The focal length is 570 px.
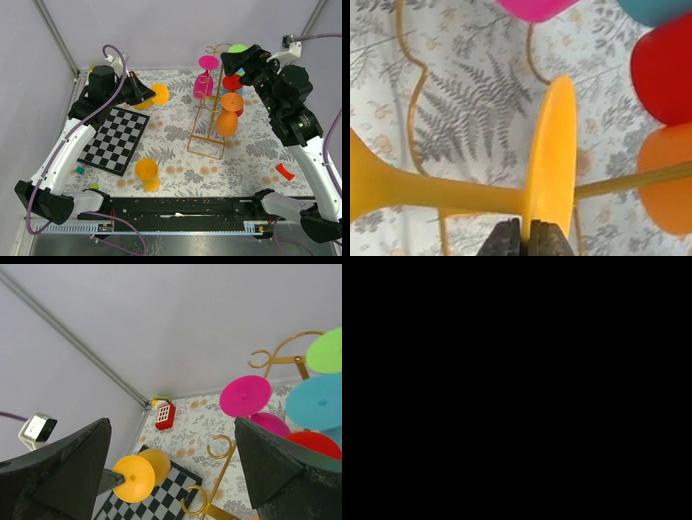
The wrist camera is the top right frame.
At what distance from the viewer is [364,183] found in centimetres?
16.5

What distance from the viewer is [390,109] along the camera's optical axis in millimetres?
497

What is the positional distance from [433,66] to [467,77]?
0.038 metres

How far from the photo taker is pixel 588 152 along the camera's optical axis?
0.635 m

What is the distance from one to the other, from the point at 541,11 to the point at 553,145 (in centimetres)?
22.5

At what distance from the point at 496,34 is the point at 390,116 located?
0.155m

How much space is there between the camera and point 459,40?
1.835 ft

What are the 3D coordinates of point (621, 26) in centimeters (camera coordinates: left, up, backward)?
(-12.7, 12.7, -71.9)

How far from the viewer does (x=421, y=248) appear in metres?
0.484

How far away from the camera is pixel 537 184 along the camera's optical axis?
137 millimetres

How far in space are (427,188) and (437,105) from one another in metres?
0.381

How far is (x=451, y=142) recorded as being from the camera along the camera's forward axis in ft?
1.729

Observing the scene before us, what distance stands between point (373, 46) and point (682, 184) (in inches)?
11.35

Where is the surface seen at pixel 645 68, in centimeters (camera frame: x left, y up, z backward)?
(-9.3, 4.4, -42.3)

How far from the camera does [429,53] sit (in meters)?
0.534

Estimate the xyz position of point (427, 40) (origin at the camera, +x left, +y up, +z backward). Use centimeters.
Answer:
(8.7, 8.1, -53.7)

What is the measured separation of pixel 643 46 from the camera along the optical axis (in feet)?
1.410
